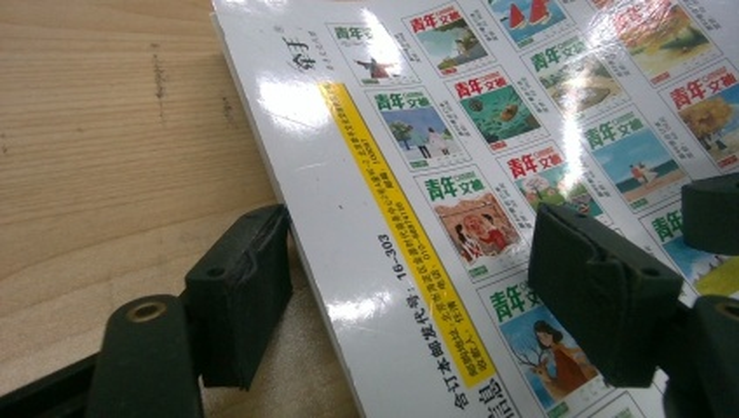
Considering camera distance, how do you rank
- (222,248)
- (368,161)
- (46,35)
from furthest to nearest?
(46,35), (368,161), (222,248)

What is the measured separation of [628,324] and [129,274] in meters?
0.113

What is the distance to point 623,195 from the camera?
0.117 metres

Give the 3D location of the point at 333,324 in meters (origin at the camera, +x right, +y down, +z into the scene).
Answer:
(-0.007, 0.023, 0.076)

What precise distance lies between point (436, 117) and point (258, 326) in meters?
0.083

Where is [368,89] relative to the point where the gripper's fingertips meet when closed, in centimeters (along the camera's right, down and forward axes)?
(-1.0, -4.5, 0.5)

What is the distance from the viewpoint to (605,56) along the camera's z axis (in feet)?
0.485

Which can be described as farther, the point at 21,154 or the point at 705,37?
the point at 705,37

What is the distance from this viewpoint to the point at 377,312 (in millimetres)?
79

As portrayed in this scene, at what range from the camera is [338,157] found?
3.82 inches

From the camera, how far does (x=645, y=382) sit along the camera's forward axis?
0.063 metres

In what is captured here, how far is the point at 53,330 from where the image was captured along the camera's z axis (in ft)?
0.296

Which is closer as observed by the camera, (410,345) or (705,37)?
(410,345)

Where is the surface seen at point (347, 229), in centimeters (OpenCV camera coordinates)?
(-0.5, 0.5, 8.7)

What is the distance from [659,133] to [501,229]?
8.3 cm

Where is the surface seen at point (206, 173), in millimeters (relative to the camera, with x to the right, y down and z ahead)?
(-52, -12, 121)

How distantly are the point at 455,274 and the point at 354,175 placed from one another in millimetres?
35

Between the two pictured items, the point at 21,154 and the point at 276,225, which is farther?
the point at 21,154

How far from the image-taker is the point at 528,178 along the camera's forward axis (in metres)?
0.115

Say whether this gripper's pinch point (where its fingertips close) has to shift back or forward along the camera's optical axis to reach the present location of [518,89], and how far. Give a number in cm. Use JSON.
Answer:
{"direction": "forward", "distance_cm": 2.3}

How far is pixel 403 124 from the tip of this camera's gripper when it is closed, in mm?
33

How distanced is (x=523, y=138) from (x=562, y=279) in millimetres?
59

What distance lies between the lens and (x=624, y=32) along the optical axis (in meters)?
0.151

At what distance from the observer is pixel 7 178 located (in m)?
0.106

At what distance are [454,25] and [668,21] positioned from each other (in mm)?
86

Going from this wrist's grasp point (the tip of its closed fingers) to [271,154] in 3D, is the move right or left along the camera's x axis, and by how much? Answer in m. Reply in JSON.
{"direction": "left", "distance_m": 0.033}

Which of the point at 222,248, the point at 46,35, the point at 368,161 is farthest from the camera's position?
the point at 46,35
